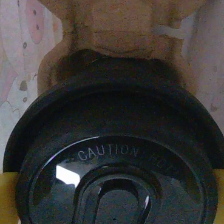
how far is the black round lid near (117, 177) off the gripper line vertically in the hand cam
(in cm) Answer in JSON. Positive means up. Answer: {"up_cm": 1.6}
